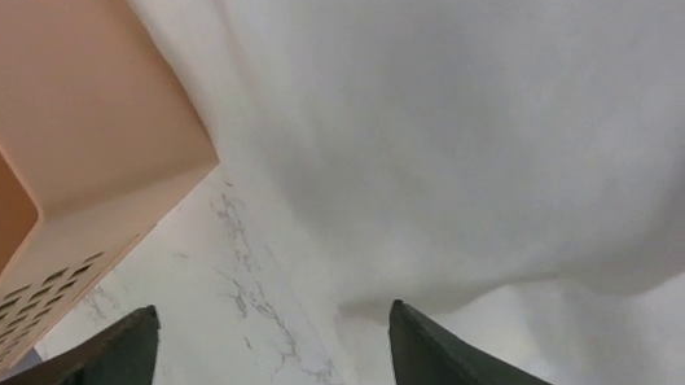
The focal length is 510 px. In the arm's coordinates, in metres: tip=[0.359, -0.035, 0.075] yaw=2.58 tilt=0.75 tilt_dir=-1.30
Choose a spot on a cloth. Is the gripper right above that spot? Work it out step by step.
Cloth: at (444, 121)
Where the gripper would land: (365, 249)
Offset right in the image ~ 0.025 m
Offset up in the image ~ 0.051 m
Image right, in the arm's axes = (cos(yaw), sin(yaw)) = (cos(2.58), sin(2.58)) = (-0.846, 0.533)
Image up, in the arm's axes = (-sin(yaw), cos(yaw)) = (-0.533, -0.846)
Move = offset right * image right + offset up * image up = 0.025 * (-0.846, 0.533) + 0.051 * (-0.533, -0.846) = (-0.048, -0.030) m
New position = tip + move = (0.359, -0.035) + (-0.048, -0.030) = (0.311, -0.065) m
Length of the move = sqrt((-0.048)**2 + (-0.030)**2) = 0.057 m
Lined up (within 0.02 m)? 0.057 >= 0.02, so no
